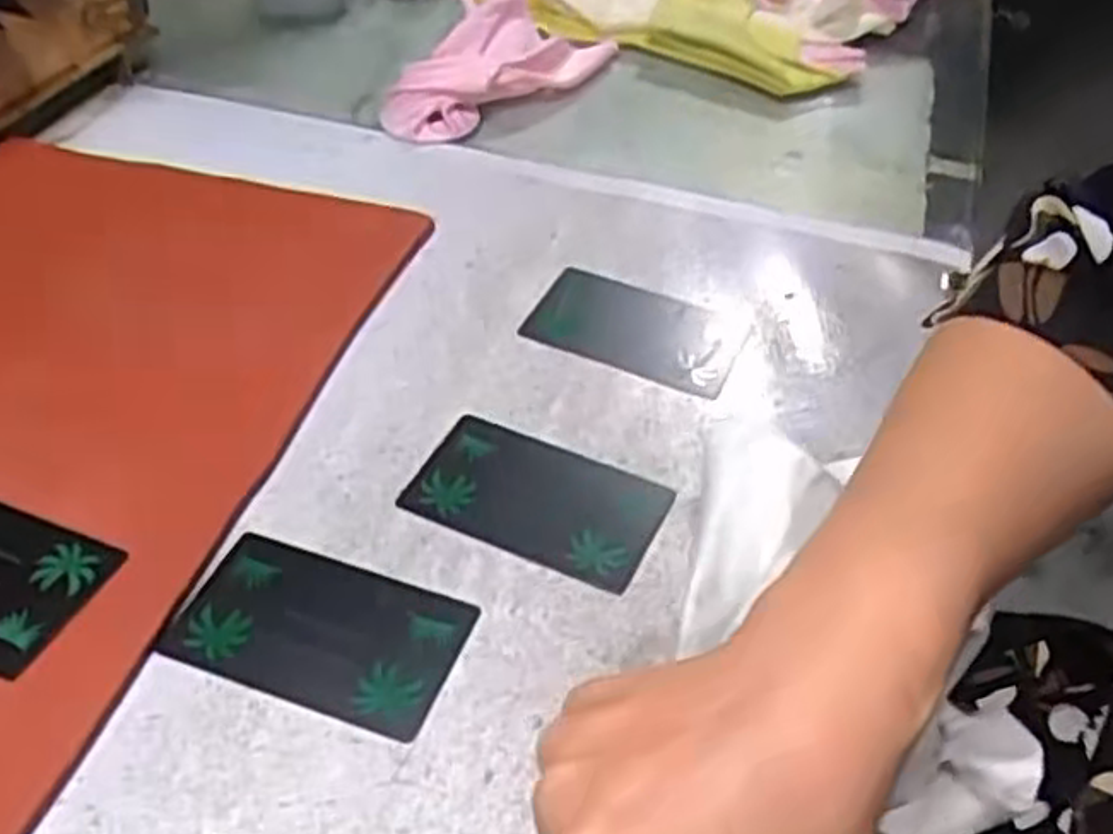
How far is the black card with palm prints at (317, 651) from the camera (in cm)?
34.1
